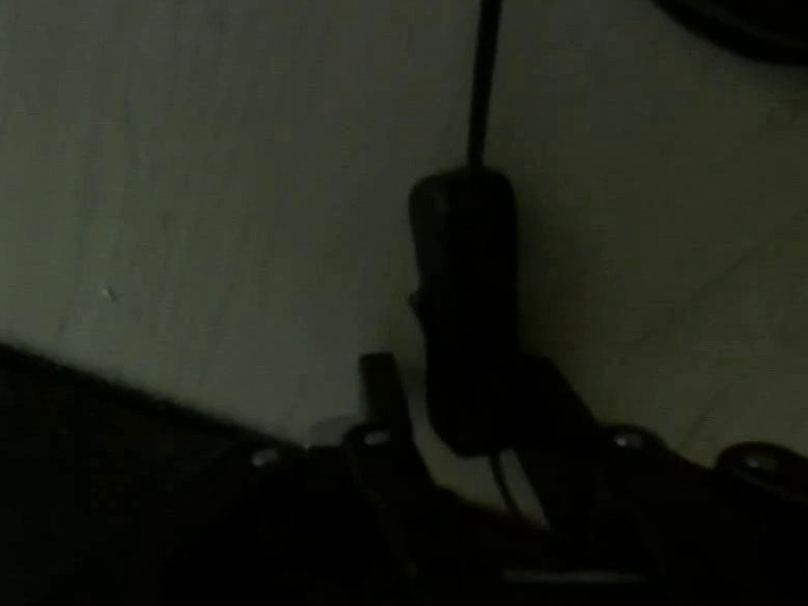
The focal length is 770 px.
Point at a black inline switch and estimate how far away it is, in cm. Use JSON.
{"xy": [461, 202], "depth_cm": 14.3}
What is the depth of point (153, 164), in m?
0.156
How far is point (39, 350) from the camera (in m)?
0.173
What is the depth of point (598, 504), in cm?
12.5
